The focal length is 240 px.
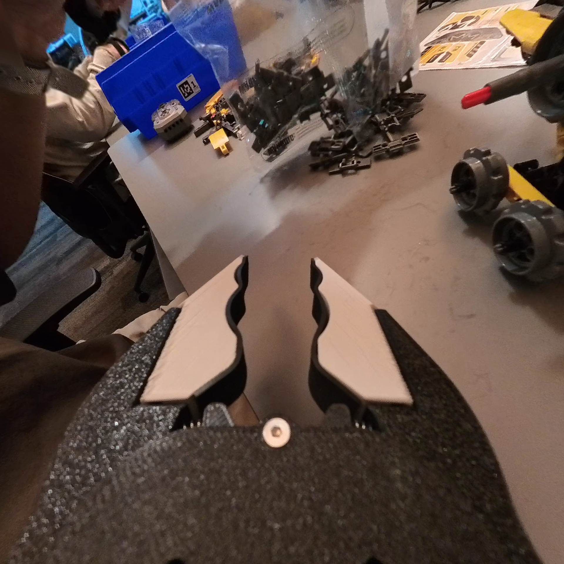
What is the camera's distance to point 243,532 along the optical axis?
3.9 cm

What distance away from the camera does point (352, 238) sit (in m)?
0.182

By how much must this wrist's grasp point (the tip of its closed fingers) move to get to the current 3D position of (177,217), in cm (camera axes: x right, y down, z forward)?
(-12.9, -6.5, 13.9)

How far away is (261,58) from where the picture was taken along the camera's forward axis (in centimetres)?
18.4

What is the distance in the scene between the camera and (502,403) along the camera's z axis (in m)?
0.106

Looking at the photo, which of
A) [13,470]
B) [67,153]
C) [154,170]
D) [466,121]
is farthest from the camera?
[67,153]

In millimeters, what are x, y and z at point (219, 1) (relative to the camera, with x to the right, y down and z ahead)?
(-42, -189, 159)

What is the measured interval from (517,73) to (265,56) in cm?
17.2

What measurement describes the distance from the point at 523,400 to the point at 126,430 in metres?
0.152

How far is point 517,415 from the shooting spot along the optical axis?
4.02 inches

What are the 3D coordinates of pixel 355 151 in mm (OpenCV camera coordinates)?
(71, -126, 228)

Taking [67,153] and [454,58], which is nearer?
[454,58]

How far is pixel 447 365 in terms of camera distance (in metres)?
0.120

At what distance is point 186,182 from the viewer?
13.13 inches

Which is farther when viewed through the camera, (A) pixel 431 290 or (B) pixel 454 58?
(B) pixel 454 58

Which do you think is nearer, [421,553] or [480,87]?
[421,553]

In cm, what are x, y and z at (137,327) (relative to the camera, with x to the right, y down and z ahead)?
(-23.9, 7.6, 39.1)

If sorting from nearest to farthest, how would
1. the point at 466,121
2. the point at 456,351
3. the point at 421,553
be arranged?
the point at 421,553
the point at 456,351
the point at 466,121

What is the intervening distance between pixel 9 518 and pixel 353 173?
0.342 metres

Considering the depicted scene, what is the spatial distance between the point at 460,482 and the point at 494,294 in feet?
0.389

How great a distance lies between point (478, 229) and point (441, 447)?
5.88 inches

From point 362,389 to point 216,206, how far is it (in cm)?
25.9

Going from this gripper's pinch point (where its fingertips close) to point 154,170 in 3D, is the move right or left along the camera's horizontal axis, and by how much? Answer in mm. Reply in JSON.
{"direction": "left", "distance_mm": 216}

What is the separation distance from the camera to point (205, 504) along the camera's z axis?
0.138ft

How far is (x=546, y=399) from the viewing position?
0.333 feet

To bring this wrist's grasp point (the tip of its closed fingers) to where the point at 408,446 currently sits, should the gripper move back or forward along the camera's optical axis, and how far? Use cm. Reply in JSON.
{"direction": "back", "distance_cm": 10.0}

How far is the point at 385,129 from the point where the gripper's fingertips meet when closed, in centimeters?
17.4
